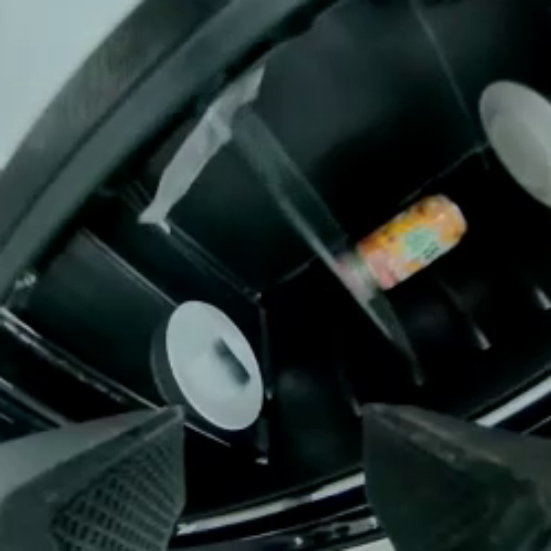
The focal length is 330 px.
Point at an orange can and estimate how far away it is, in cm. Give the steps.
Pixel: (430, 229)
Opposite edges: (397, 215), (430, 265)
Size in the image = √((430 − 397)² + (265 − 215)²) = 60 px
True size ≈ 6.2 cm
Depth = focal length × true size ÷ size in the image = 330 × 6.2 ÷ 60 = 34.1 cm
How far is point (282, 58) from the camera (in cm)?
32.3
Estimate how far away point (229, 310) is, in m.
0.465
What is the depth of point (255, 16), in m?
0.092
